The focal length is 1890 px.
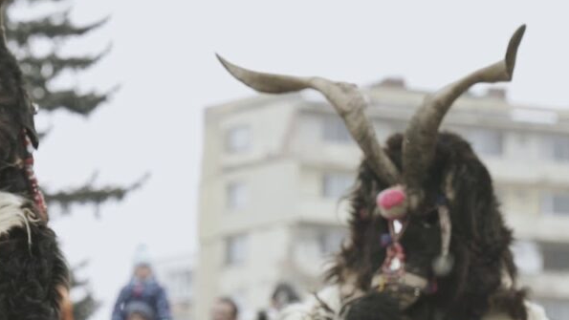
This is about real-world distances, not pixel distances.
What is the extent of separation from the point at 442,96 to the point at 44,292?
3.84 metres

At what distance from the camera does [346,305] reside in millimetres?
9063

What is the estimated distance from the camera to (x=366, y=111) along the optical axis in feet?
31.2

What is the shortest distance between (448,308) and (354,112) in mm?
1132

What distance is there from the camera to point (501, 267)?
9162mm

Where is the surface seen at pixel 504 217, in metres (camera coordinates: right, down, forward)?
(1.09, 0.28, 9.42)

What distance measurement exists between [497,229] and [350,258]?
2.55 ft

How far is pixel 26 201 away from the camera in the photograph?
19.5ft

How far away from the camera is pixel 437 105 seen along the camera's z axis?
30.3ft

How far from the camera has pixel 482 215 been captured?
9.16 m

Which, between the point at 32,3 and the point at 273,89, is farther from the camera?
the point at 32,3

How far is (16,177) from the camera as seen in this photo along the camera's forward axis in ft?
19.8

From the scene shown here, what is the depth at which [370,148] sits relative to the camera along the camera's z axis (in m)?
9.36

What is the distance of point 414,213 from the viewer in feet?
30.2

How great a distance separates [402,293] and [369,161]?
0.79 metres

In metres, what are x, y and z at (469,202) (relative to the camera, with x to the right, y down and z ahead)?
(0.89, 0.20, 9.15)

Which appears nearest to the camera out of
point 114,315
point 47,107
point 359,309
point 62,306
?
point 62,306

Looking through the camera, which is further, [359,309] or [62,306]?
[359,309]

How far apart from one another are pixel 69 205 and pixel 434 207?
1735cm

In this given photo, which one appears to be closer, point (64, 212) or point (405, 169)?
point (405, 169)

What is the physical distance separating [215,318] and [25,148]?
27.5 feet

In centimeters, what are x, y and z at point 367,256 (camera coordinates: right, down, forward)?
(41, 48, 935)

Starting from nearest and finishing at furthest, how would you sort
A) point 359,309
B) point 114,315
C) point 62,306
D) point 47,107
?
point 62,306
point 359,309
point 114,315
point 47,107
